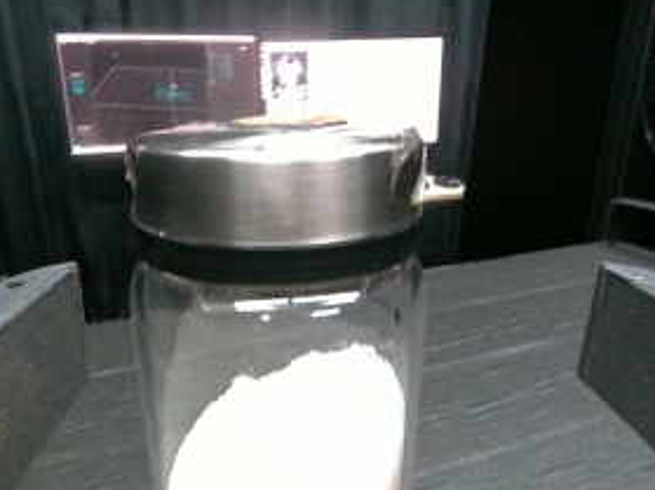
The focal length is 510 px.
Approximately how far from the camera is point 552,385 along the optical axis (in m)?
0.23

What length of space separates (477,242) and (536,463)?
1.74 meters

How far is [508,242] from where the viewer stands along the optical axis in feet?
5.71

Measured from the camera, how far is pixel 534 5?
158.6 centimetres

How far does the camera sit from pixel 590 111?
4.644 ft

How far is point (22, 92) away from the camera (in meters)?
1.80

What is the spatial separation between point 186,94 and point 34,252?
2.918 ft

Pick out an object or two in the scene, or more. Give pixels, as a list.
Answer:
- metal lid (275, 191)

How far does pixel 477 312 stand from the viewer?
0.29m

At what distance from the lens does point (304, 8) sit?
2081mm

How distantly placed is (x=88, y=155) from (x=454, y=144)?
154.9cm

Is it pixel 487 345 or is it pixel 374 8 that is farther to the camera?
pixel 374 8

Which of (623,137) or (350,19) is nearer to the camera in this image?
(623,137)

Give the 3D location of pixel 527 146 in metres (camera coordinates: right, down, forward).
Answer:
(0.616, -0.307, 1.650)

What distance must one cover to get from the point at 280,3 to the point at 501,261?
6.477 ft

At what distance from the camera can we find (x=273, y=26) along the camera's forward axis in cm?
206.2

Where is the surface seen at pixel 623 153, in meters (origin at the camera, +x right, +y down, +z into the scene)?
(0.713, -0.222, 1.303)

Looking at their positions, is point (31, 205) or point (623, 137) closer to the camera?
point (623, 137)
